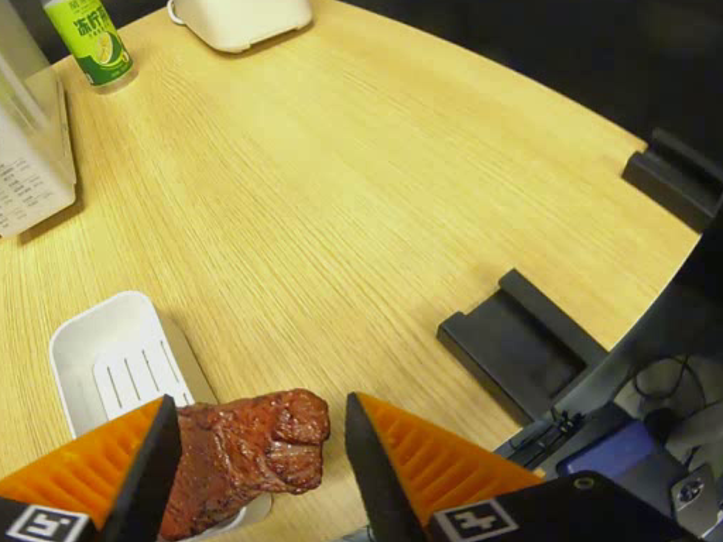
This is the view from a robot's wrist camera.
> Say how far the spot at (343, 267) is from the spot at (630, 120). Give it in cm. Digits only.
61.6
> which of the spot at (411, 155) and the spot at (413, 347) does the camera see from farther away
spot at (411, 155)
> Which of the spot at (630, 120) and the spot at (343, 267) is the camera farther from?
spot at (630, 120)
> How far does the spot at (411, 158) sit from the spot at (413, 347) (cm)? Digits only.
15.6
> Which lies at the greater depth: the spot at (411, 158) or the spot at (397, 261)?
spot at (411, 158)
